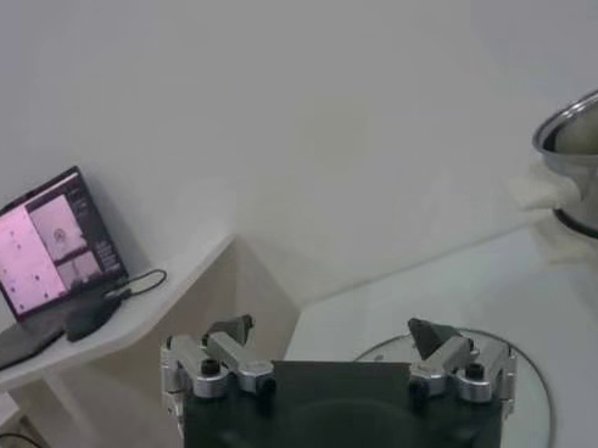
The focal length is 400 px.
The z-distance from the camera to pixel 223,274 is 86.7 cm.
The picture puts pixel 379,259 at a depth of 76.4 cm.
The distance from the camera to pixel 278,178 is 77.2 cm.
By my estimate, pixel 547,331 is 45.3 cm from the camera.
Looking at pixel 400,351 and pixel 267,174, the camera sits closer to pixel 400,351.
